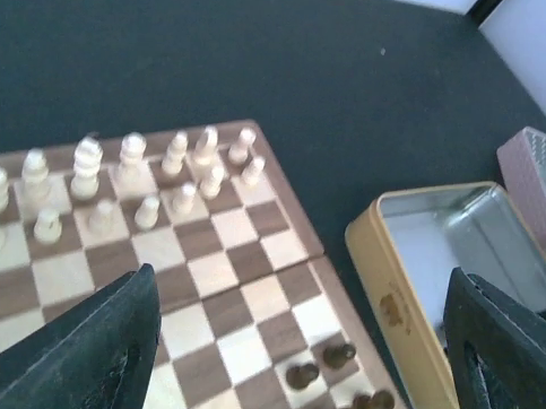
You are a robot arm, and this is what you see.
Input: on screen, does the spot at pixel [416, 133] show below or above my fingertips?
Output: Above
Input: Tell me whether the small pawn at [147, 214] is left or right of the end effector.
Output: Left
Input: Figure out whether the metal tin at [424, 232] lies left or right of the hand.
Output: Right
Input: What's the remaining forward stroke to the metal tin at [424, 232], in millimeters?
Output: 307 mm
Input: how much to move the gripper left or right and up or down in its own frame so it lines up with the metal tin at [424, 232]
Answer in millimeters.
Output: Right by 124 mm and down by 211 mm
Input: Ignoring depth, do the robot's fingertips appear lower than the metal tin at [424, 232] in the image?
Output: Yes
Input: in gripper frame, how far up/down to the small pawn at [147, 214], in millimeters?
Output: Down by 107 mm
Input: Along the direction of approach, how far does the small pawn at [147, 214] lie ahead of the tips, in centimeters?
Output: 18.5 cm
